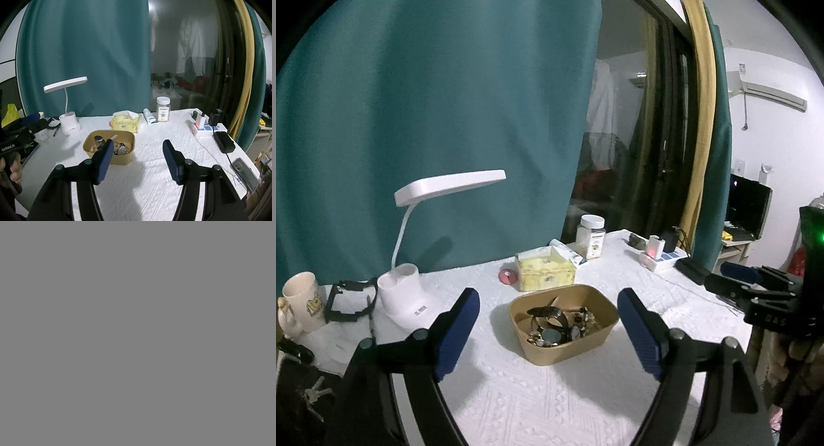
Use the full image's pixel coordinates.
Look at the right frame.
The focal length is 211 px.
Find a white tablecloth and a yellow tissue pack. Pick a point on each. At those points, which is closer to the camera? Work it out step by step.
White tablecloth: pixel (550, 404), depth: about 20.5 cm
Yellow tissue pack: pixel (545, 274), depth: about 42.4 cm
Depths: 20.5 < 42.4
Closer to the camera: white tablecloth
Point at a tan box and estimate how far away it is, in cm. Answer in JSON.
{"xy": [536, 356], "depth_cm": 25.4}
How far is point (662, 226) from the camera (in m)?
1.16
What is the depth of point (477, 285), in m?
0.43
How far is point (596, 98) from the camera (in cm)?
127.3
